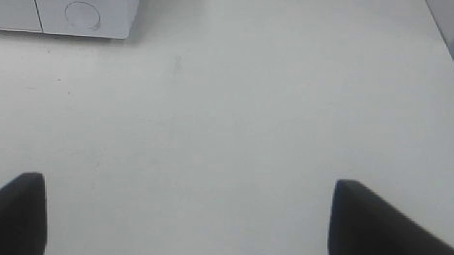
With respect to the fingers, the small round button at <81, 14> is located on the left.
